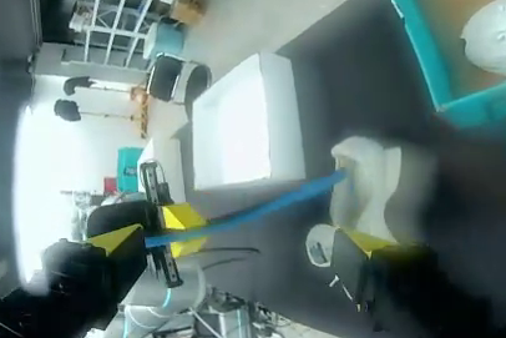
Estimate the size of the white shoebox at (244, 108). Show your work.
Actual size ~ 29.9 cm
Edges: (242, 62), (250, 187)
Size in the image = sqrt((250 - 242)**2 + (187 - 62)**2) = 125 px
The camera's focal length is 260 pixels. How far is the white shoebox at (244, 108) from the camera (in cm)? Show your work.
Distance from the camera = focal length * actual size / size in the image = 260 * 29.9 / 125 = 62.2 cm
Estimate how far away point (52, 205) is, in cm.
340.7
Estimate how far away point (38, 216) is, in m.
3.21
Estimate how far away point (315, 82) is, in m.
0.55
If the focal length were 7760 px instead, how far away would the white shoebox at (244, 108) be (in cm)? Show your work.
Distance from the camera = focal length * actual size / size in the image = 7760 * 29.9 / 125 = 1856.2 cm
